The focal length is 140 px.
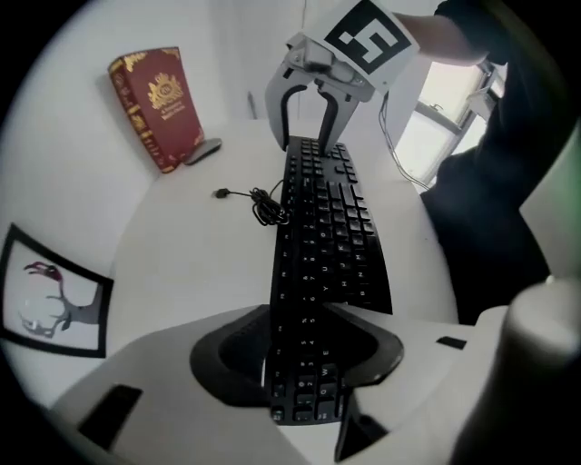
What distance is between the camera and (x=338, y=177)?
0.193 meters

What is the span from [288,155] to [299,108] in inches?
27.74

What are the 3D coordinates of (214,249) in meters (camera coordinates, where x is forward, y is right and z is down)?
(0.163, -0.098, 0.020)

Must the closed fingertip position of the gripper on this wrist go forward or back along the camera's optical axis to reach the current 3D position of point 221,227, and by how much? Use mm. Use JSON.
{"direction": "forward", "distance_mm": 68}

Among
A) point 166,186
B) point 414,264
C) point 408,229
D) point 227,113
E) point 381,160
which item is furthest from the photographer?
point 227,113

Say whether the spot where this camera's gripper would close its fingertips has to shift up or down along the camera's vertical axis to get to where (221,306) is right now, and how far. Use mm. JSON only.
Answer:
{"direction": "down", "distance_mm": 27}

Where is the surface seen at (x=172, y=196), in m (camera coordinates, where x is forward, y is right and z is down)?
(0.209, -0.227, -0.072)

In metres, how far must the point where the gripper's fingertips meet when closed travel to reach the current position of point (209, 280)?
0.111

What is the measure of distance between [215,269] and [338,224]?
157 millimetres

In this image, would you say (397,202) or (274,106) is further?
(397,202)

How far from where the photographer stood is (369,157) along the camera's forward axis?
0.271m

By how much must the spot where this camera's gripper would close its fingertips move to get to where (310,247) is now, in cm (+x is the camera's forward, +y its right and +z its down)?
(3.2, 1.3, -3.9)

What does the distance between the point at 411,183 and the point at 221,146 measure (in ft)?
1.496

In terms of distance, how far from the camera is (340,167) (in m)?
0.202

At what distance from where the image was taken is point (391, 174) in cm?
24.4

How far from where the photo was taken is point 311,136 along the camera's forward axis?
30.6 cm

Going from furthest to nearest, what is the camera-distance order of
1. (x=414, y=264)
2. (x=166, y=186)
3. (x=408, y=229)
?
(x=166, y=186) → (x=408, y=229) → (x=414, y=264)

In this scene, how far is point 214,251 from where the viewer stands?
0.162 m

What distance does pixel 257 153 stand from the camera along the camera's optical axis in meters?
0.261

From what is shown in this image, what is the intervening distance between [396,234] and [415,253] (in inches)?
1.62

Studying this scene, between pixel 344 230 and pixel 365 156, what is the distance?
0.242 m

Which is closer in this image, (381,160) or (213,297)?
(213,297)

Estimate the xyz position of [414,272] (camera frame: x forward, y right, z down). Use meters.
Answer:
(0.147, 0.169, 0.052)

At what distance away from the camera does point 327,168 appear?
202 millimetres

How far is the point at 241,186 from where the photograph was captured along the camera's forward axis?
21.4cm

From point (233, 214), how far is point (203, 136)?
0.341 meters

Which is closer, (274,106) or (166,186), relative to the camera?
(274,106)
